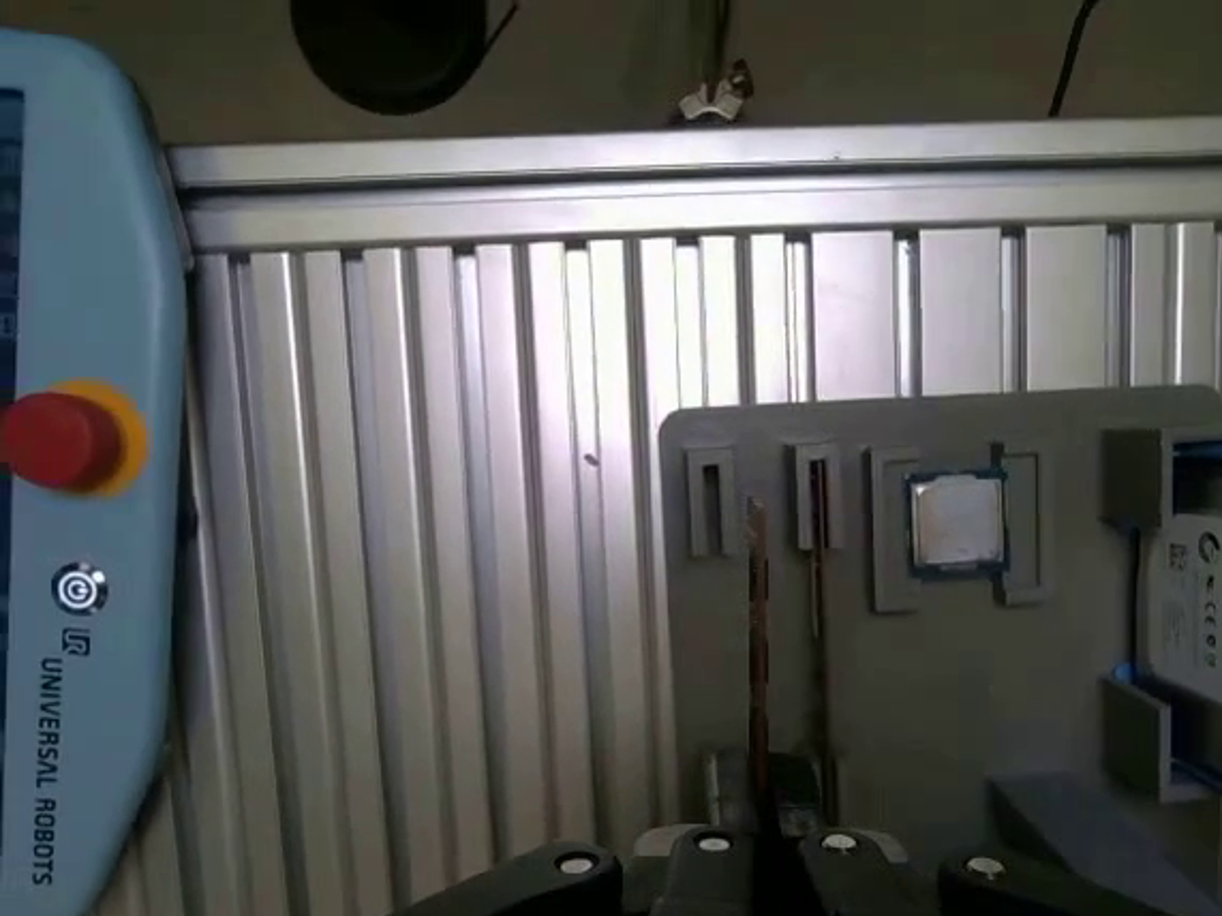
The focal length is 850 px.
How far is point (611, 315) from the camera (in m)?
0.30
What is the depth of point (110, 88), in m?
0.26
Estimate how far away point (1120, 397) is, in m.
0.30
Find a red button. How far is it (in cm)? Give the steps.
Position in the image: (58, 439)
Opposite edges: (60, 394), (60, 489)
Size in the image = 489 − 394 = 95 px
Real size ≈ 2.8 cm
Depth = focal length × real size ÷ size in the image = 850 × 2.8 ÷ 95 = 25.1 cm
